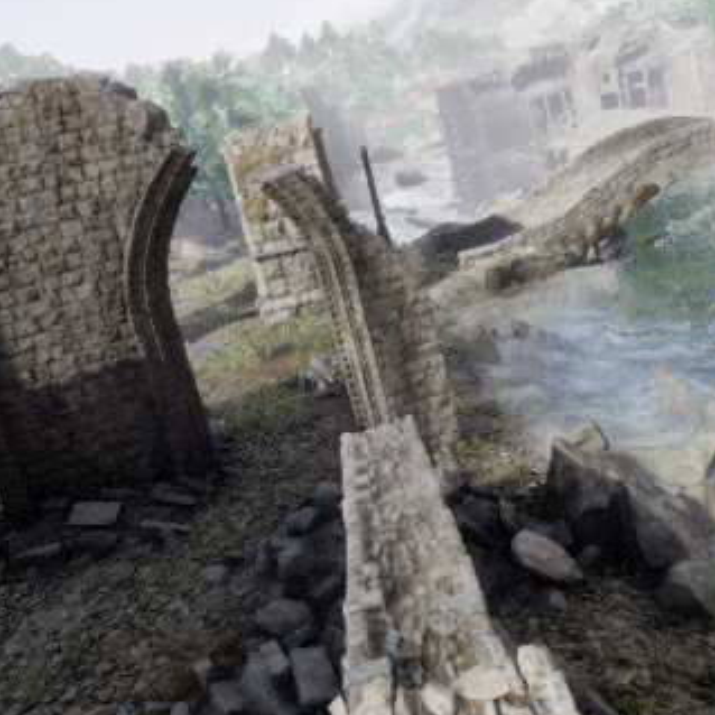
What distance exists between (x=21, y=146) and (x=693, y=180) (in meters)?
38.9

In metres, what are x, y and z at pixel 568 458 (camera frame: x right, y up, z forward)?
(3.21, -1.44, 10.96)

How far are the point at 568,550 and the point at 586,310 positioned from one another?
12918 millimetres

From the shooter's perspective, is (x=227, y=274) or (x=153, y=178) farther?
(x=227, y=274)

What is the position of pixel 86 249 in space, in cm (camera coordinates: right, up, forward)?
(-420, 178, 1151)

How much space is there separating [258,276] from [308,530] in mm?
14046

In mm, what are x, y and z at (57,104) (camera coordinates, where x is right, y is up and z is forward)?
(-4482, 3861, 10708)

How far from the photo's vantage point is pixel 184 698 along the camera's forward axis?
845 cm

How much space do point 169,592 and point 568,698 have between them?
820 centimetres

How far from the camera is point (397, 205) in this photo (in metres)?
63.2

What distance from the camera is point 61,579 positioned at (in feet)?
36.9

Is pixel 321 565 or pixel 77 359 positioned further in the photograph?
pixel 77 359

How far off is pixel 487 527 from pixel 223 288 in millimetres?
21454

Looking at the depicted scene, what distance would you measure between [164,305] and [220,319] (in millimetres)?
11798

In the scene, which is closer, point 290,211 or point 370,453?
point 370,453

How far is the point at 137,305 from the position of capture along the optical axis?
1181cm

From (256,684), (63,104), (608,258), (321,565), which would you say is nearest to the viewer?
(256,684)

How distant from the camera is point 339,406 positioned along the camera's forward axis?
1599 cm

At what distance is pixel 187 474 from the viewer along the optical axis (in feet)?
42.1

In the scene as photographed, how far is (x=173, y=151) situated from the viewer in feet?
36.1

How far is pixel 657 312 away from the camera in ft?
72.2

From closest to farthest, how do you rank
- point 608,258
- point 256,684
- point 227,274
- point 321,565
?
point 256,684 < point 321,565 < point 608,258 < point 227,274

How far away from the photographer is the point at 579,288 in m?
22.6
